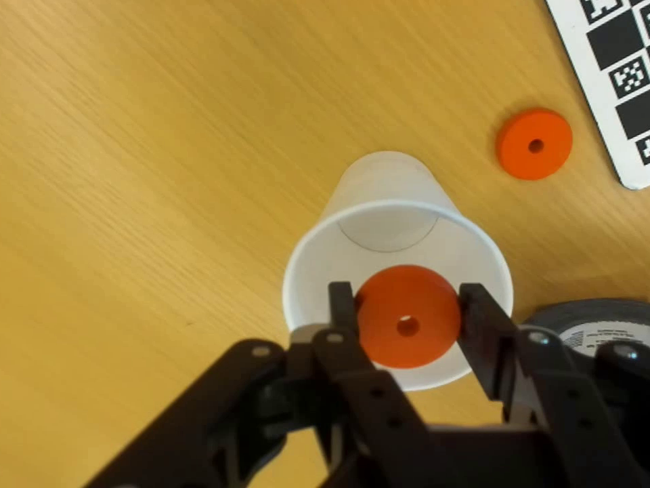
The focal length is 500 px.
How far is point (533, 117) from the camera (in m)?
0.250
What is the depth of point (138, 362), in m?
0.369
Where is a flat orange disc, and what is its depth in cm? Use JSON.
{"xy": [408, 302], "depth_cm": 16.5}
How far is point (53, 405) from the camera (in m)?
0.400
